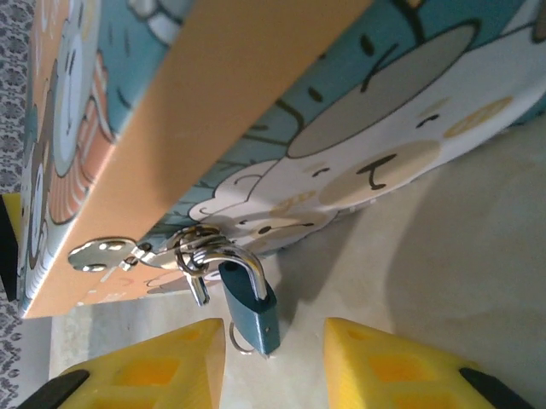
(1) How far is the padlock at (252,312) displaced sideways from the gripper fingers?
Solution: Left by 0.7 cm.
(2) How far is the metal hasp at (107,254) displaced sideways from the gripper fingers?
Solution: Left by 4.1 cm.
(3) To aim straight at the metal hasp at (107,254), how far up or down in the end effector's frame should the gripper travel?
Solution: Up by 2.7 cm.
